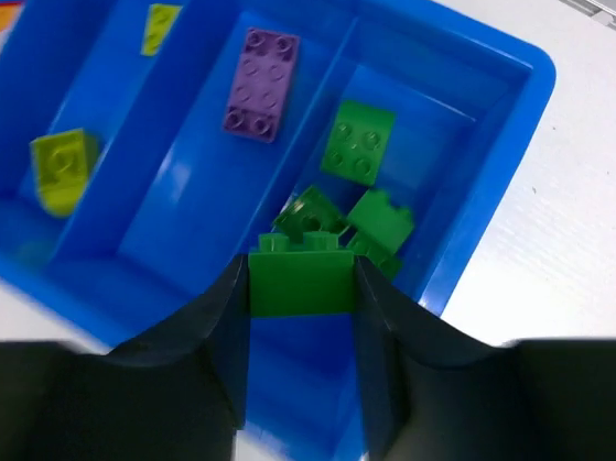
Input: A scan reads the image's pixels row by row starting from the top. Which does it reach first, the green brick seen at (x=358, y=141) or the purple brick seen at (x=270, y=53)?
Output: The purple brick
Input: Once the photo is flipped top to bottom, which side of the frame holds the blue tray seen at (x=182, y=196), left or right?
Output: Left
